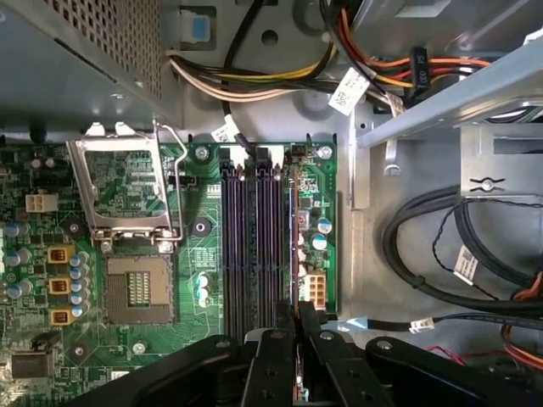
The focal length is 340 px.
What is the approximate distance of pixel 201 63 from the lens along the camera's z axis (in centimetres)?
20.2

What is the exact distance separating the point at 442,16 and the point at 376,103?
0.185ft

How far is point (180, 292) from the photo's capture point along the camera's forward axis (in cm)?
20.0

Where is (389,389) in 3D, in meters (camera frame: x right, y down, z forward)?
(0.036, 0.055, 0.101)

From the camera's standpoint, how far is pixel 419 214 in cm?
20.3

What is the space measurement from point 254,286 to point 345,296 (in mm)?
61

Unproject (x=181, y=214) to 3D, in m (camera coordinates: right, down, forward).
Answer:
(-0.052, 0.004, 0.192)

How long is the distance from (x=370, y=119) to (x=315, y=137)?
0.03 m

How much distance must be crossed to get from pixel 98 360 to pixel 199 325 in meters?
0.07

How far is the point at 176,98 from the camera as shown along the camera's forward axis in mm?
189

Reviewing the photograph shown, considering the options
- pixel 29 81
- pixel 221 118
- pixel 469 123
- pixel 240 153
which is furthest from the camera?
pixel 221 118

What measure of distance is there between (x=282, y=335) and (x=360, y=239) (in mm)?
111

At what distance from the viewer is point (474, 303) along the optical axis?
193 mm

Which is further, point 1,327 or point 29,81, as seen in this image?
point 1,327

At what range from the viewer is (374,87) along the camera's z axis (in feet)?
0.55

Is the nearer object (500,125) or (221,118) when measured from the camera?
(500,125)

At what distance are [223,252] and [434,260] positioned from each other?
0.14m

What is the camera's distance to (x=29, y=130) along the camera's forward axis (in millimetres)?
198

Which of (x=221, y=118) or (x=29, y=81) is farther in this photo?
(x=221, y=118)

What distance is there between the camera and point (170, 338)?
20.1 centimetres

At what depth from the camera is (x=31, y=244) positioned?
196mm

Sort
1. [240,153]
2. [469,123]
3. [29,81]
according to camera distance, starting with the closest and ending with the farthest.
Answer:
[29,81], [469,123], [240,153]

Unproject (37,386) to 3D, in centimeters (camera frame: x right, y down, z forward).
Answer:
(-14.2, 10.9, 20.1)
